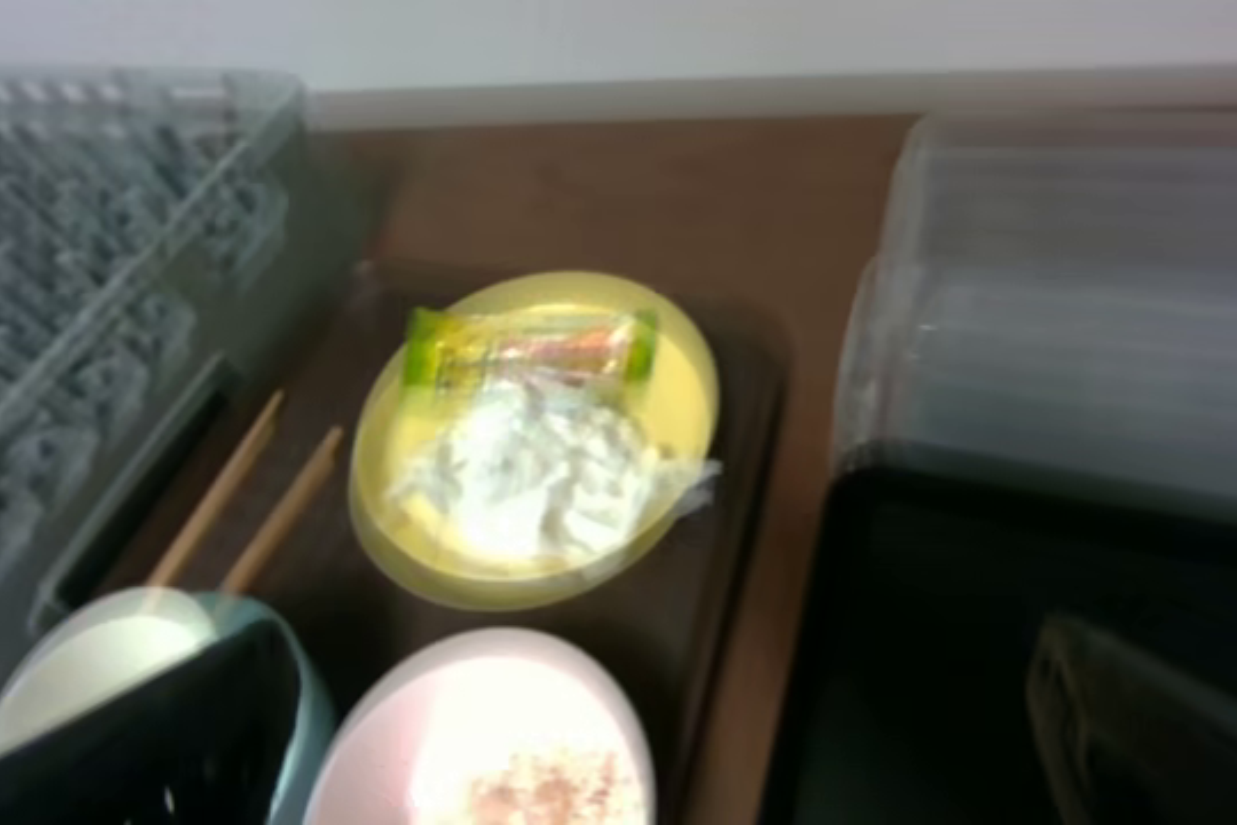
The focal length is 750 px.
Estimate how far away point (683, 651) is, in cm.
31.3
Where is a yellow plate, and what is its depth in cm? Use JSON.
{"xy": [408, 541], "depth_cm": 34.8}
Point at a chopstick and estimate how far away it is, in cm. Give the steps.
Location: (317, 468)
Edge pixels: (228, 593), (343, 433)
Apparent size = sqrt((343 - 228)**2 + (593 - 433)**2) = 197 px
Physical size ~ 9.7 cm
Depth = focal length * physical size / apparent size = 750 * 9.7 / 197 = 36.9 cm
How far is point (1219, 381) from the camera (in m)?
0.316
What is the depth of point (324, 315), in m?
0.470
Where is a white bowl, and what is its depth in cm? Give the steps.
Location: (500, 688)
Edge pixels: (341, 727), (637, 724)
Apparent size = sqrt((637 - 341)**2 + (727 - 724)**2) = 296 px
Physical size ~ 10.8 cm
Depth = focal length * physical size / apparent size = 750 * 10.8 / 296 = 27.4 cm
